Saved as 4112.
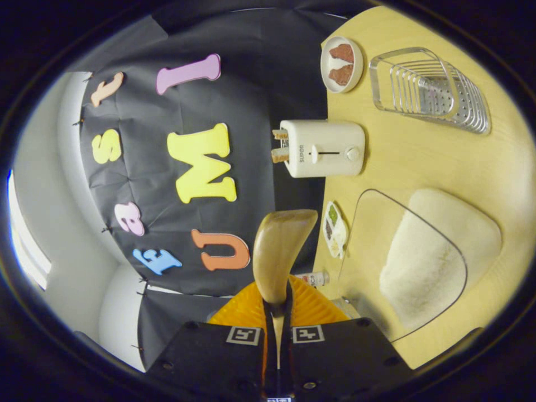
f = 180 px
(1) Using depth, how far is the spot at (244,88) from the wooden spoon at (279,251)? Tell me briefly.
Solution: 676 millimeters
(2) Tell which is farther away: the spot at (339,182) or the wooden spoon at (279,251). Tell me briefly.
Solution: The spot at (339,182), it's more distant.
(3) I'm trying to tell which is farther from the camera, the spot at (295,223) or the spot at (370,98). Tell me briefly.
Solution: The spot at (370,98) is the farther one.
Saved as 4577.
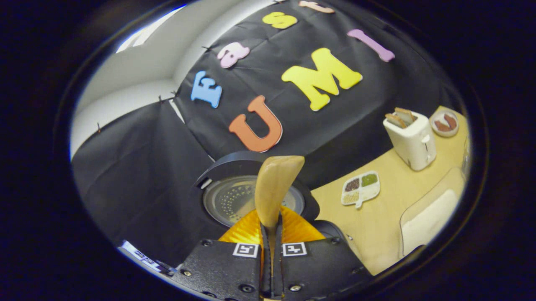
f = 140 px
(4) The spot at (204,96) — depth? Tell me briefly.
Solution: About 808 millimeters.
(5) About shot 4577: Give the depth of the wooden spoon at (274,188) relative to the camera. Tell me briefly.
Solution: It's about 93 millimeters away.
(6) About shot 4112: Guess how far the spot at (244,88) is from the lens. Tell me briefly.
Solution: 537 millimeters, roughly.
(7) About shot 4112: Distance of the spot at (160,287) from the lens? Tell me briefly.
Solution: Estimated at 1029 millimeters.
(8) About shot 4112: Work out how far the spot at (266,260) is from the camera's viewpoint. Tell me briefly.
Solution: 91 millimeters or so.
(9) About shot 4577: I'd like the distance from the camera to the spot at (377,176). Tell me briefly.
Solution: About 392 millimeters from the camera.
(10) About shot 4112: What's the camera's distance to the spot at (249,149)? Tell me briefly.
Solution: About 656 millimeters from the camera.
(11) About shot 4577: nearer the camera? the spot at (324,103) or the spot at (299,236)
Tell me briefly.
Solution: The spot at (299,236) is the nearer one.
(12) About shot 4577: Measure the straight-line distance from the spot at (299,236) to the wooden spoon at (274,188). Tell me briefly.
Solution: About 47 millimeters, straight-line.
